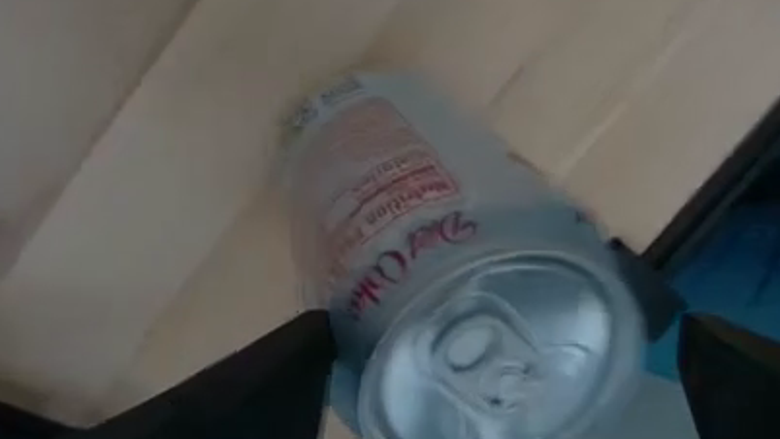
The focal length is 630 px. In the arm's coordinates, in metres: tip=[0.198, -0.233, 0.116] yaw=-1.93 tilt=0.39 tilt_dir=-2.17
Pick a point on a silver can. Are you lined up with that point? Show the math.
Silver can: at (460, 272)
Spot straight below the gripper: (509, 335)
Gap right in the image ≈ -0.009 m
Gap up in the image ≈ 0.013 m
Image right, in the arm's axes = (cos(yaw), sin(yaw)) = (cos(-1.93), sin(-1.93)) = (-0.352, -0.936)
Image up, in the arm's axes = (-sin(yaw), cos(yaw)) = (0.936, -0.352)
Move = gap right * image right + gap up * image up = -0.009 * (-0.352, -0.936) + 0.013 * (0.936, -0.352) = (0.015, 0.004) m
Target = tip + move = (0.198, -0.233) + (0.015, 0.004) = (0.213, -0.229) m
Length of the move = sqrt(0.015^2 + 0.004^2) = 0.016 m
Lined up (within 0.02 m)? 0.016 < 0.02, so yes
